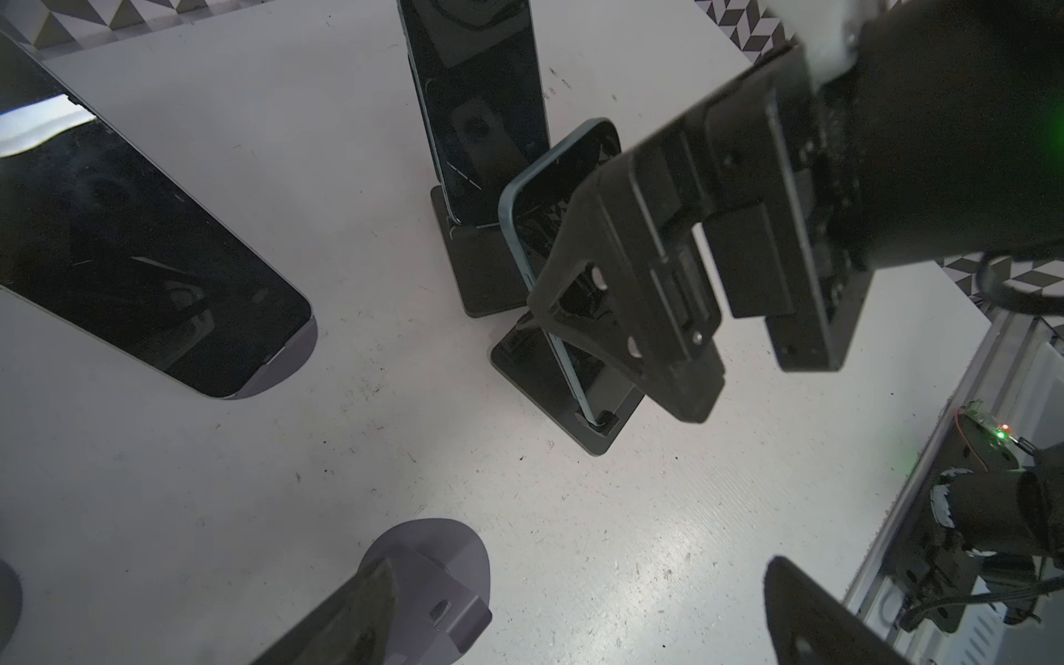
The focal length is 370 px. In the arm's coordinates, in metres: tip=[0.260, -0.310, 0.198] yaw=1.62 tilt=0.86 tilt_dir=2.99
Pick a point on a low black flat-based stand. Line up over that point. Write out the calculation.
Low black flat-based stand: pixel (599, 439)
Going straight down, the gripper lands at: (507, 530)
Error right in the image ≈ 0.067 m
Error up in the image ≈ 0.061 m
Image right, in the arm's axes = (cos(yaw), sin(yaw)) = (cos(1.62), sin(1.62)) = (-0.049, 0.999)
Image up, in the arm's axes = (-sin(yaw), cos(yaw)) = (-0.999, -0.049)
Move = error right × image right + error up × image up = 0.067 × (-0.049, 0.999) + 0.061 × (-0.999, -0.049) = (-0.064, 0.064) m
New position = tip + move = (0.260, -0.310) + (-0.064, 0.064) = (0.196, -0.246) m
Length of the move = √((-0.064)² + 0.064²) = 0.091 m
Lined up to begin with (within 0.02 m)? 0.091 ≥ 0.02, so no
